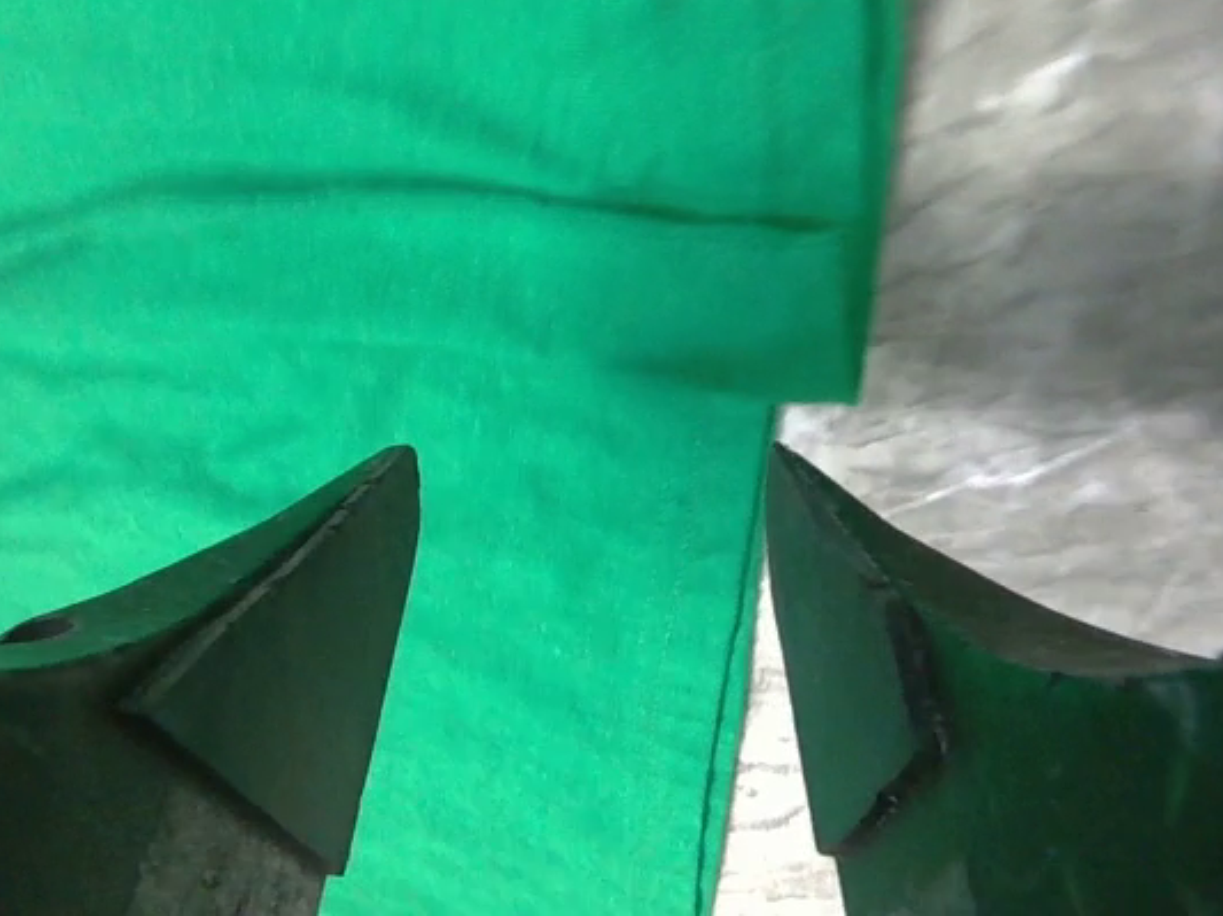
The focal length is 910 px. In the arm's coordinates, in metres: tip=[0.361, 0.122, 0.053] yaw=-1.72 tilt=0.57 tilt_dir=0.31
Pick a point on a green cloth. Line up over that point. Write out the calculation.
Green cloth: pixel (297, 152)
Going straight down, the gripper lands at: (649, 383)
Error right in the picture ≈ -0.074 m
Error up in the picture ≈ 0.044 m
Picture right, in the arm's axes = (cos(yaw), sin(yaw)) = (cos(-1.72), sin(-1.72)) = (-0.149, -0.989)
Picture up, in the arm's axes = (-sin(yaw), cos(yaw)) = (0.989, -0.149)
Move = error right * picture right + error up * picture up = -0.074 * (-0.149, -0.989) + 0.044 * (0.989, -0.149) = (0.055, 0.067) m
Target = tip + move = (0.361, 0.122) + (0.055, 0.067) = (0.416, 0.189) m
Distance to move = sqrt(0.055^2 + 0.067^2) = 0.087 m
Lined up before the move (within 0.02 m)? 0.087 >= 0.02, so no
